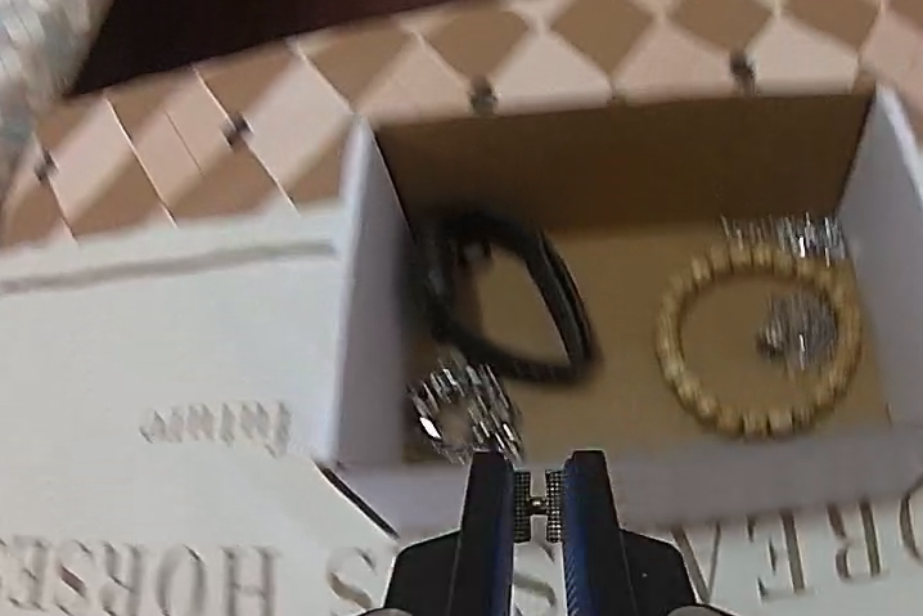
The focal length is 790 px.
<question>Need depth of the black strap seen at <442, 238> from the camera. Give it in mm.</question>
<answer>279 mm</answer>
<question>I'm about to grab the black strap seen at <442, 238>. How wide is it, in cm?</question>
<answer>5.4 cm</answer>
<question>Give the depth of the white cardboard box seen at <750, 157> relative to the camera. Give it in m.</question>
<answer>0.275 m</answer>
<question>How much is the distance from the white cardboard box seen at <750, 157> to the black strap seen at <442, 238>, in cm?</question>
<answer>11.4 cm</answer>
